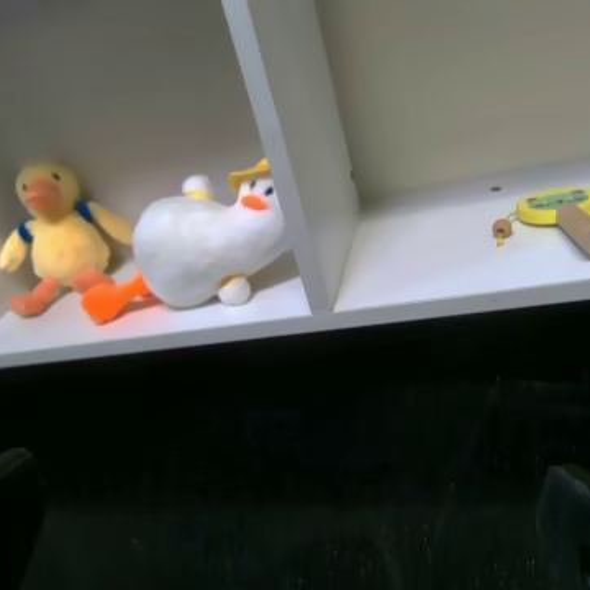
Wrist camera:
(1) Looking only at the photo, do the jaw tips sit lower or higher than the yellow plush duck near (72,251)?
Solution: Lower
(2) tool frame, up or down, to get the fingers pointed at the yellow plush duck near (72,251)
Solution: Down
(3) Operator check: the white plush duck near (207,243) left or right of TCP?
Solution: Left
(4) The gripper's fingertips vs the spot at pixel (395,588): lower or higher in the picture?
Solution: Higher
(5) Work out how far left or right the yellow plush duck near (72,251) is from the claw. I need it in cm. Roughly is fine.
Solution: Left 20 cm
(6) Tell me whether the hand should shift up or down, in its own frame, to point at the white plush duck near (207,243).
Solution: Down
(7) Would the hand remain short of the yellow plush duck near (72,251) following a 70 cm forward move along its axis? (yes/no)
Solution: No
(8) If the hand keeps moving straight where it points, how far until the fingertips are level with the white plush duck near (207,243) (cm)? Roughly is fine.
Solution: Approx. 25 cm
